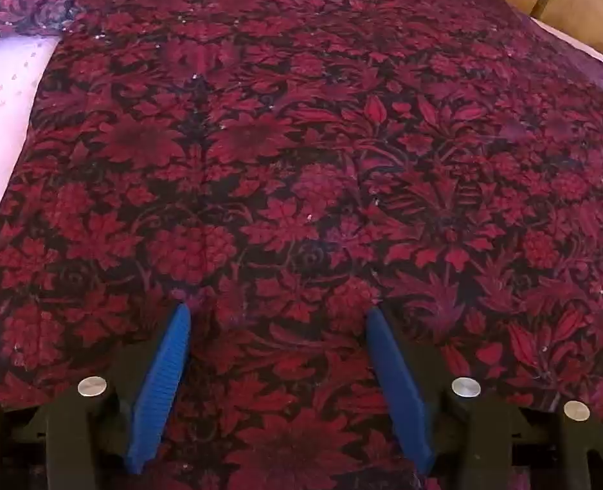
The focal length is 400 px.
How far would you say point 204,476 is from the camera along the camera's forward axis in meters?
0.088

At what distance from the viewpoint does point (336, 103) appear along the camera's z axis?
0.517 feet

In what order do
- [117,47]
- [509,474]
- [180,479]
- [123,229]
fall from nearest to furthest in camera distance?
[509,474] → [180,479] → [123,229] → [117,47]

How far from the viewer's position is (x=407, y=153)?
14.9cm

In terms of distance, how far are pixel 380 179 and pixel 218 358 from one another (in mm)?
83

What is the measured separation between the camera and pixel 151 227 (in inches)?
4.56

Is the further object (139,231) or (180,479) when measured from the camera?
(139,231)

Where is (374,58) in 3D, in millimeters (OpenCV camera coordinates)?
(38, -94, 183)

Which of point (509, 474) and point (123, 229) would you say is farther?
point (123, 229)

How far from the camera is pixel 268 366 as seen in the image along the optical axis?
0.341 feet

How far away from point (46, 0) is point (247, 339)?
8.34 inches

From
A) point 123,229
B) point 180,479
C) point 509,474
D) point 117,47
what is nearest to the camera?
point 509,474

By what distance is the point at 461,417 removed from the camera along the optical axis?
71mm

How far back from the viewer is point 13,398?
8.1cm

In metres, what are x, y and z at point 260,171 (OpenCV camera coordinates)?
(-0.014, -0.025, 0.132)

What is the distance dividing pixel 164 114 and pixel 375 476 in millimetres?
142

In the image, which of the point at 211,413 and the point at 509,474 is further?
the point at 211,413

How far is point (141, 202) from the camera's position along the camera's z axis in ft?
0.391

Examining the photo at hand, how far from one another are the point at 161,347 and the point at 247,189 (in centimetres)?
6.0

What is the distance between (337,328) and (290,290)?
1.7cm

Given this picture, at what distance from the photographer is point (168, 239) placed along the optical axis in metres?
0.115

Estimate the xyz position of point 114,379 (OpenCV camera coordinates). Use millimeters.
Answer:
(-41, 31, 77)

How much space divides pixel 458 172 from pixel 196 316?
0.114 metres
